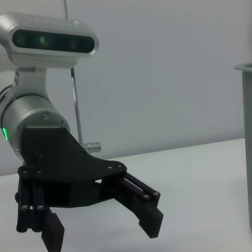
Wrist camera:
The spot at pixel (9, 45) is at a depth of 38cm.
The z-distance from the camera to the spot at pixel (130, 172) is 74cm.
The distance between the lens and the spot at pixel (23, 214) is 35cm.
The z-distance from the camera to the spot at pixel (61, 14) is 80cm.
